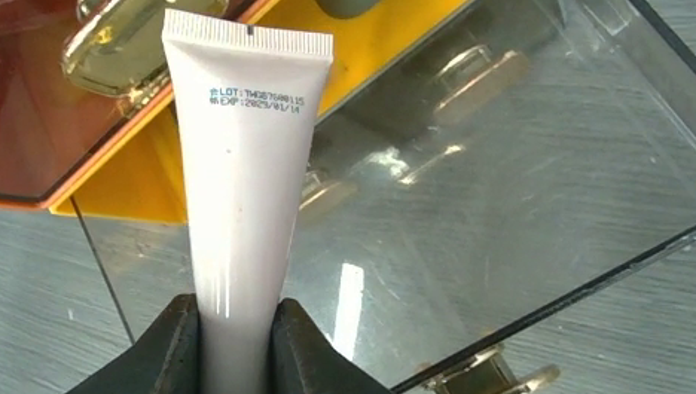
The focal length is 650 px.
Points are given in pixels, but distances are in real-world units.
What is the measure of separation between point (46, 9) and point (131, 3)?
2.3 cm

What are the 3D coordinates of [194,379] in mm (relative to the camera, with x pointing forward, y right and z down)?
(127, -32, 38)

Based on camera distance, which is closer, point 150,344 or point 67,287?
point 150,344

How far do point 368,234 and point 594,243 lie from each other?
0.10 meters

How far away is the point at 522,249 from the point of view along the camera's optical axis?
281 millimetres

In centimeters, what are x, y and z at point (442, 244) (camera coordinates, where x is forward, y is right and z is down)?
(29.4, 4.1, 2.1)

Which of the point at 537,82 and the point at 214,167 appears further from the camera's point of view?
the point at 537,82

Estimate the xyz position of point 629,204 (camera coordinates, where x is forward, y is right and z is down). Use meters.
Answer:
(0.267, 0.107, 0.003)

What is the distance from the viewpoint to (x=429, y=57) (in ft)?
0.78

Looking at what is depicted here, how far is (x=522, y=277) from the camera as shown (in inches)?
11.00

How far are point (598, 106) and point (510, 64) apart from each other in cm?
5.3

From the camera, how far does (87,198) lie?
0.684 ft

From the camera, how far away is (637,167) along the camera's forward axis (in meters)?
0.27

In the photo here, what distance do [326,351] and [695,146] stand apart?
0.21 m

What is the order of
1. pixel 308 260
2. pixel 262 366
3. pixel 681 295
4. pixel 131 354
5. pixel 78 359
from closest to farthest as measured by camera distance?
pixel 131 354
pixel 262 366
pixel 681 295
pixel 308 260
pixel 78 359

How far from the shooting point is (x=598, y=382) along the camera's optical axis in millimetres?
263

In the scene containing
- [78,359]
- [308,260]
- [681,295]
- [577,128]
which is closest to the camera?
[681,295]

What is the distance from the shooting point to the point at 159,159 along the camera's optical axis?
0.862 ft

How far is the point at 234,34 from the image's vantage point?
0.447 ft

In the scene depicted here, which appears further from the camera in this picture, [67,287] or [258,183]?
[67,287]

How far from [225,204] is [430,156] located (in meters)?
0.18

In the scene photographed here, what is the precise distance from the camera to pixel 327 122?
0.24 m

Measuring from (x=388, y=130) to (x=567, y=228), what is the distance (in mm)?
82
